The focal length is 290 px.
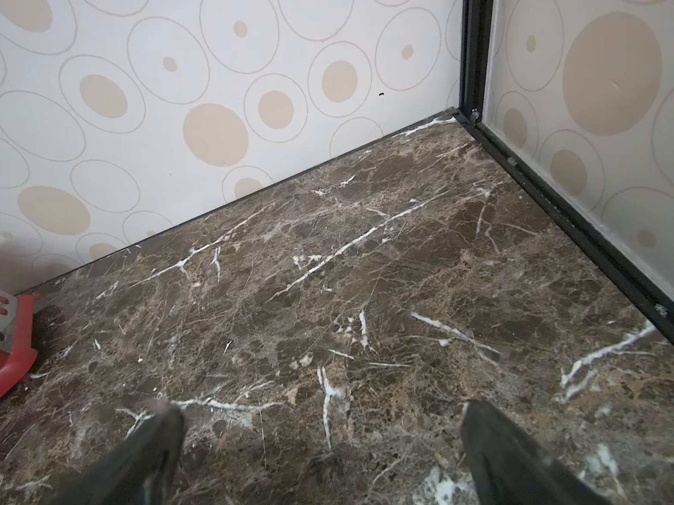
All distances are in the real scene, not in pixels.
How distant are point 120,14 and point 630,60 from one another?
1.845ft

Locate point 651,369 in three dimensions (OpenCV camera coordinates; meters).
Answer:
(0.243, 0.085, 0.234)

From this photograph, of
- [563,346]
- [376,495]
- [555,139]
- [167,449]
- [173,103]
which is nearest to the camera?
[167,449]

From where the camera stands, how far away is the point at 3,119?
0.41m

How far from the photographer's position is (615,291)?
0.27 meters

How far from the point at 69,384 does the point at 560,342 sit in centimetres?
59.9

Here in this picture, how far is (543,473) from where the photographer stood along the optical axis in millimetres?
67

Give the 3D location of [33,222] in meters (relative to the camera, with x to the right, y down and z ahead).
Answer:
(-0.569, -0.052, 0.521)

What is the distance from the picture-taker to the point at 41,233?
53.8 centimetres

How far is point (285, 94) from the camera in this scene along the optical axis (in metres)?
0.47

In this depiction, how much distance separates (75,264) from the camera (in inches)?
23.51

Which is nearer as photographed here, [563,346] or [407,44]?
[563,346]

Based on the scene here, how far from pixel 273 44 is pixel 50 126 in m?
0.36

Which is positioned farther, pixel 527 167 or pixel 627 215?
pixel 527 167

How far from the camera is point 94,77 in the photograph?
39.8 centimetres

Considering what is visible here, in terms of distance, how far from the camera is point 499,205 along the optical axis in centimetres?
36.0

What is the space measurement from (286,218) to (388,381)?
27.8 centimetres

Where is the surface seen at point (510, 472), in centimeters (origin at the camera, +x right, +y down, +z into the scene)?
(4.4, 5.2, 7.6)

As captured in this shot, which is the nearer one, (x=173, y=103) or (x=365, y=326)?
(x=365, y=326)

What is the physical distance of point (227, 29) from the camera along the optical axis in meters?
0.40

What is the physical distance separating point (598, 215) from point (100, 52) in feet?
2.19

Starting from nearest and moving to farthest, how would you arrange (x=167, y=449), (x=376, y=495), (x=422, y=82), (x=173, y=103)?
(x=167, y=449) → (x=376, y=495) → (x=173, y=103) → (x=422, y=82)

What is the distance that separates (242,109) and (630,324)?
531 millimetres
